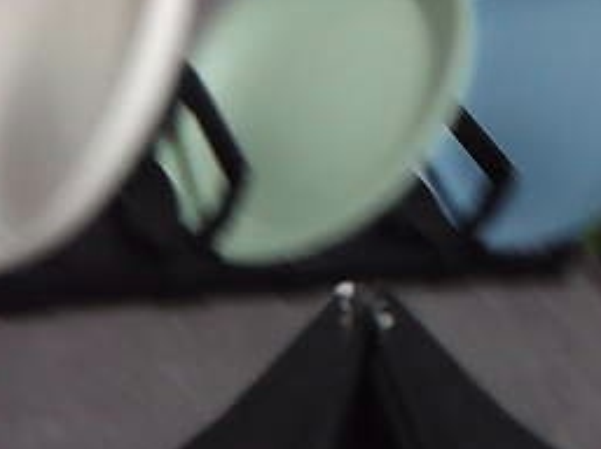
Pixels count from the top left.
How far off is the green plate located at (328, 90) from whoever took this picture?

About 56.5 cm from the camera.

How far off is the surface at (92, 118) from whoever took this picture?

About 44.4 cm from the camera.

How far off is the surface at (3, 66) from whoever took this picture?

About 50.9 cm from the camera.

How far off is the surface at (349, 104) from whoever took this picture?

About 55.1 cm from the camera.

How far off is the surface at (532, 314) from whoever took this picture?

About 59.0 cm from the camera.

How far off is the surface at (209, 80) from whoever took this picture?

About 59.0 cm from the camera.

